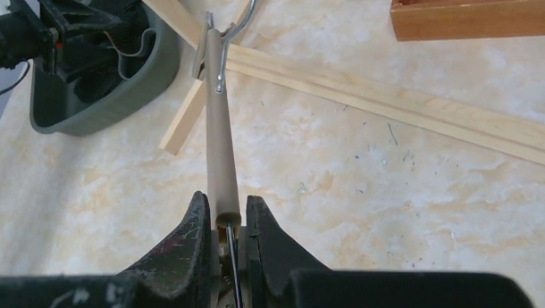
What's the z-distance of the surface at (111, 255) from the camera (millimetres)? 469 mm
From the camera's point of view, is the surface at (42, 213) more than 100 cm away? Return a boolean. False
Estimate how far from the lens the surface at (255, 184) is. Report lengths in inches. 16.4 in
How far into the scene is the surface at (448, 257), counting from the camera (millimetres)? 316 mm
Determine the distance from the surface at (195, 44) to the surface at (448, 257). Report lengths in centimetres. 34.4 cm
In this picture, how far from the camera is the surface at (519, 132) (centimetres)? 28.6 cm
